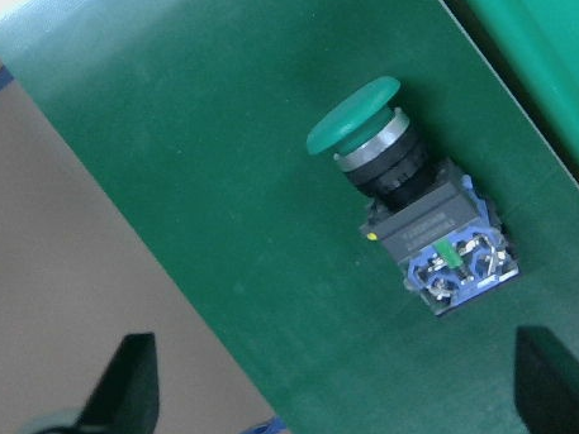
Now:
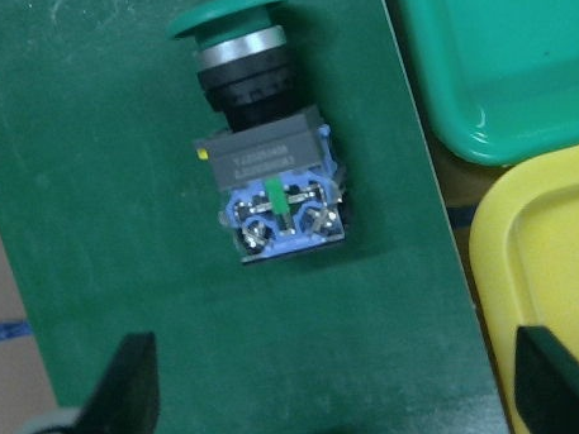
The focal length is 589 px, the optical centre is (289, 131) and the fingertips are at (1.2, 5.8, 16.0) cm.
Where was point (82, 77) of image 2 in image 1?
[241, 194]
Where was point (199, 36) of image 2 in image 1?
[338, 145]
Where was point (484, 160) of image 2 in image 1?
out of view
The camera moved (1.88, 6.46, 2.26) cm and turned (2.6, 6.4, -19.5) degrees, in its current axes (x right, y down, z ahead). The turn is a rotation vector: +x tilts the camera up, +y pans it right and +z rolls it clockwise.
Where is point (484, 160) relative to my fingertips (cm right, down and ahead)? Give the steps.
In image 1: out of view, so can't triangulate
Estimated depth ≈ 22.8 cm
Right of the camera = (x - centre x) · depth / focal length = (484 - 289) · 22.8 / 589 = 7.5 cm
Down from the camera = (y - centre y) · depth / focal length = (160 - 131) · 22.8 / 589 = 1.1 cm
Offset = (right, down, depth) - fingertips = (7.5, 1.1, 22.8) - (1.2, 5.8, 16.0) = (6.3, -4.7, 6.8) cm
Would the fingertips close on that exact spot? no
